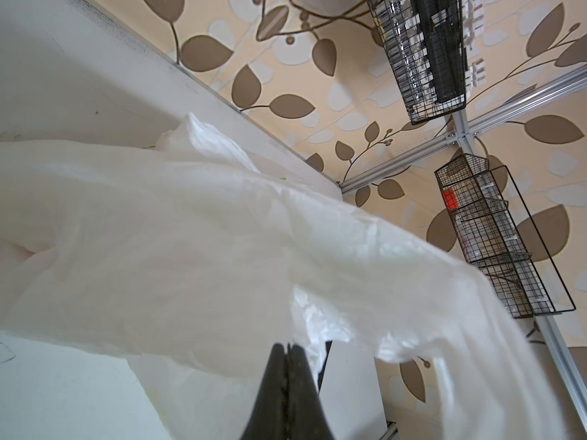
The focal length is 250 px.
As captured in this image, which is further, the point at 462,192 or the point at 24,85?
the point at 462,192

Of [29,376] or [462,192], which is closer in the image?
[29,376]

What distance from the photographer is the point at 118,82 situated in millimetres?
356

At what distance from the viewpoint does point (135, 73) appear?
384 millimetres

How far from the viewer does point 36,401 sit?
20.8 cm

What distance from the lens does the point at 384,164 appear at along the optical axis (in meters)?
0.879

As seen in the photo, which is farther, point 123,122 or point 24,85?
point 123,122

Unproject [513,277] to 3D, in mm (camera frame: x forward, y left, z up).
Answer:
(583, -516, -127)

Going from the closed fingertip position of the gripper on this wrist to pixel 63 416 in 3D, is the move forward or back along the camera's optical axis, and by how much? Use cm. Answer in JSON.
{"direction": "forward", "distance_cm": 12.3}

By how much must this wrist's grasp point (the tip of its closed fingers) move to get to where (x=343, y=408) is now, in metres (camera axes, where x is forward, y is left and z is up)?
(0.443, -0.111, -0.335)

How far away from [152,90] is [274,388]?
0.469 m

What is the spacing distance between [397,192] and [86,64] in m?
0.850

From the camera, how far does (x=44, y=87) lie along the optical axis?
28.2 centimetres

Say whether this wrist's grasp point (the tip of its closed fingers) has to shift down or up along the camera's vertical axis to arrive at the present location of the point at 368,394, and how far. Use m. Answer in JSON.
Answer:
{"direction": "down", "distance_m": 0.371}

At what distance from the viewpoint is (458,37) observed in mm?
335

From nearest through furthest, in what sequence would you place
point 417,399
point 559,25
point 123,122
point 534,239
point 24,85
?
point 24,85 → point 123,122 → point 559,25 → point 534,239 → point 417,399

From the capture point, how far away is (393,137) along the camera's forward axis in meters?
0.764

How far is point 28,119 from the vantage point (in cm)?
26.1

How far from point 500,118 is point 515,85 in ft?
0.273

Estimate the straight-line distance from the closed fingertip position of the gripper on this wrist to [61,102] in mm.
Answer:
388

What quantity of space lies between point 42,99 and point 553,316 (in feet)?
3.227

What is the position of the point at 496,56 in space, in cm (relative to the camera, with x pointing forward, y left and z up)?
(55.7, -45.3, 34.3)

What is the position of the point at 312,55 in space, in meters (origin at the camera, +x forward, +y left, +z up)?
(0.508, -0.039, 0.317)

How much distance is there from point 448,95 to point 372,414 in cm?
68.9

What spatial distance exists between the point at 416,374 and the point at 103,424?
0.754m

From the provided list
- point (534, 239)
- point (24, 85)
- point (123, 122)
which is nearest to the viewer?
point (24, 85)

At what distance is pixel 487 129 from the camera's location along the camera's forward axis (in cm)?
72.6
